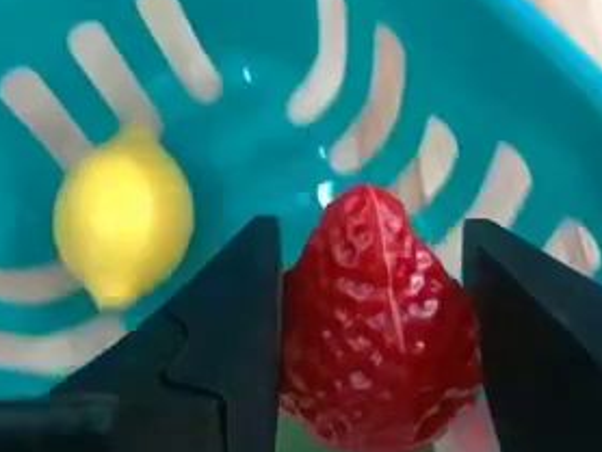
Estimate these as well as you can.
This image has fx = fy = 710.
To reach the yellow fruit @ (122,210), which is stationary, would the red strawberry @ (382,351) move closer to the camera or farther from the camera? farther
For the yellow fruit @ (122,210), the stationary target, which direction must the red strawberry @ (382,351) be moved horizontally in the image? left
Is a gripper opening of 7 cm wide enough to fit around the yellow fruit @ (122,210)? yep
